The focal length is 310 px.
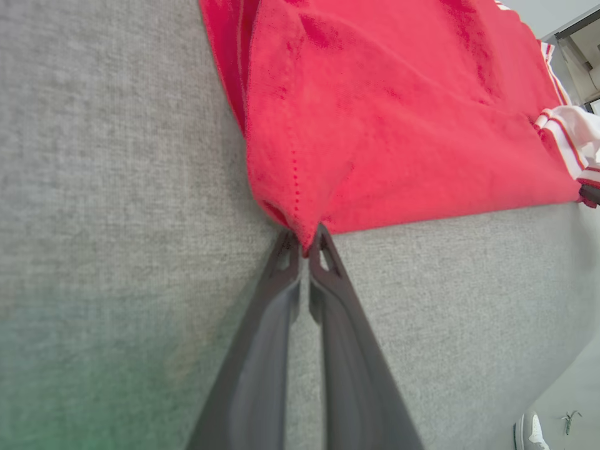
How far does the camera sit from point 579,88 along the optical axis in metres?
3.372

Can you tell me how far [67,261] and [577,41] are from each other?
5212 millimetres

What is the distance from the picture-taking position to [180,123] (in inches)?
3.36

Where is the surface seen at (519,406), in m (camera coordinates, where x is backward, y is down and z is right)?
(-0.188, 0.113, 0.136)

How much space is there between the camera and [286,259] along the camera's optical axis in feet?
0.296

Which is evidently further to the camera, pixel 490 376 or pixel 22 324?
pixel 490 376

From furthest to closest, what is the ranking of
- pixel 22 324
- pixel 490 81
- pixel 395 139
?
pixel 490 81
pixel 395 139
pixel 22 324

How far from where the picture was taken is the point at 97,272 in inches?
2.75

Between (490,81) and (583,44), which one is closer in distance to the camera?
(490,81)

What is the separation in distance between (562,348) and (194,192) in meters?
0.308

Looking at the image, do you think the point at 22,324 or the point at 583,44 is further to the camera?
the point at 583,44

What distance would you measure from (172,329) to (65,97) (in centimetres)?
6.3

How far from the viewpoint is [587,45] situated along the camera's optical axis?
10.966ft

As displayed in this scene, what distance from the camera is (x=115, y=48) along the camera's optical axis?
7.9cm

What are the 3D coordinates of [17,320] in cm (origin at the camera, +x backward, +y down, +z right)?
(-6.1, 2.0, -5.9)

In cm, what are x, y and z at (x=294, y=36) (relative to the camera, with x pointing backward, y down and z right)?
(-10.8, -6.9, -0.2)

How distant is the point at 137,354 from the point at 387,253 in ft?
0.313

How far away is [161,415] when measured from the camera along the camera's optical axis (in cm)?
7.4

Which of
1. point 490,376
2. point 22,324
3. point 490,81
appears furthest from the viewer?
point 490,81

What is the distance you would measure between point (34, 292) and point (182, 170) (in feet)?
0.144

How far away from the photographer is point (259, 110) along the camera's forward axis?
3.82 inches

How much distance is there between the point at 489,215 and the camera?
186 mm
